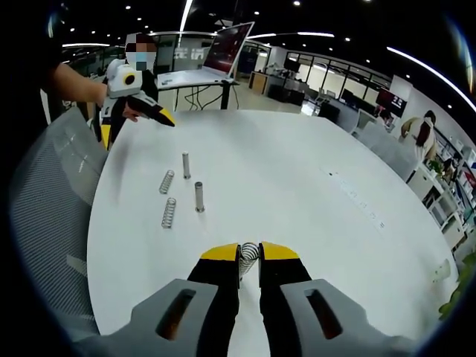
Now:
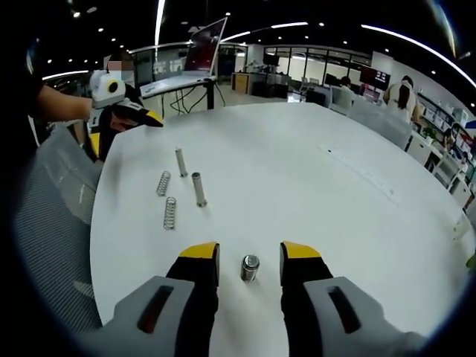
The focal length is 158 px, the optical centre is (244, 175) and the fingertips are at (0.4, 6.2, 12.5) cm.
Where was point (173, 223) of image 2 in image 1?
[171, 222]
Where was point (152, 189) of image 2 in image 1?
[155, 185]
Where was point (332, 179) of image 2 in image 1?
[326, 204]
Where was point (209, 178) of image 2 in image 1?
[210, 182]
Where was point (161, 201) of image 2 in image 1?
[162, 200]
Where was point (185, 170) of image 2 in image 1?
[189, 173]
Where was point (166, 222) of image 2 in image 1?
[165, 220]
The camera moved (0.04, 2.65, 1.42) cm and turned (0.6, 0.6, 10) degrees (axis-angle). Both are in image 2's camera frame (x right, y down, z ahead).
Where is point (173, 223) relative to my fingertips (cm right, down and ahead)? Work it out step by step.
Same point in image 1: (171, 222)
Lens distortion: too large to triangulate
Depth ≈ 20.0 cm
Right of the camera ≈ -10.1 cm
Down from the camera ≈ 6.7 cm
Offset = (right, down, depth) - fingertips = (-10.1, 6.7, 20.0) - (0.4, 6.2, 12.5) = (-10.5, 0.5, 7.5) cm
Would the fingertips close on that exact spot? no
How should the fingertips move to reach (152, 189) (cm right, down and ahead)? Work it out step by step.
Same point in image 1: (155, 185)
Lens distortion: too large to triangulate
Depth ≈ 25.2 cm
Right of the camera ≈ -16.9 cm
Down from the camera ≈ 2.5 cm
Offset = (right, down, depth) - fingertips = (-16.9, 2.5, 25.2) - (0.4, 6.2, 12.5) = (-17.3, -3.7, 12.7) cm
Would the fingertips close on that exact spot? no
